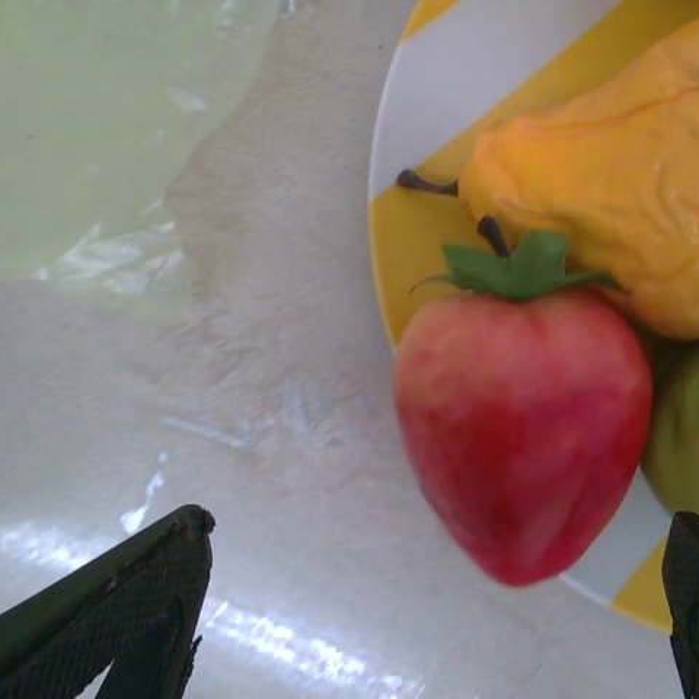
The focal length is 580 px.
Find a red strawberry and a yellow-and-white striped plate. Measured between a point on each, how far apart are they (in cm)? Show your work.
Red strawberry: pixel (524, 423), depth ~ 11.4 cm
Yellow-and-white striped plate: pixel (452, 88), depth ~ 16.2 cm
Offset across the image ~ 8.9 cm
Depth offset = 16.2 - 11.4 = 4.8 cm
Distance = sqrt(offset across the image**2 + depth offset**2) = sqrt(8.9**2 + 4.8**2) = 10.1 cm
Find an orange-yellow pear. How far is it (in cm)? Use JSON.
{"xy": [685, 160], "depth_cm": 10.8}
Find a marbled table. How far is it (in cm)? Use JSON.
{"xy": [262, 379], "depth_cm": 16.7}
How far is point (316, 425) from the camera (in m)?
0.17
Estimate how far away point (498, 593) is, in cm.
16.7
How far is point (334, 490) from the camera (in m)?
0.17
